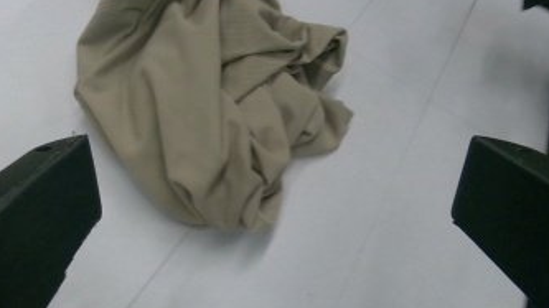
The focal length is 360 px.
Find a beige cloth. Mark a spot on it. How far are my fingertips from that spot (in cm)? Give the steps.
Where the fingertips would meet: pixel (269, 165), depth ≈ 10.8 cm
Beige cloth: pixel (206, 70), depth ≈ 17.9 cm
Ahead = object depth − fingertip depth = 17.9 − 10.8 = 7.1 cm
Right of the fingertips ≈ -2.8 cm
Down from the fingertips ≈ -5.1 cm
Distance = √(ahead² + right² + down²) = √(7.1² + (-2.8)² + (-5.1)²) = 9.2 cm
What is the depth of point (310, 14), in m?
0.322
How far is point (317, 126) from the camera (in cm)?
22.9
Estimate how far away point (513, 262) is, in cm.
7.4
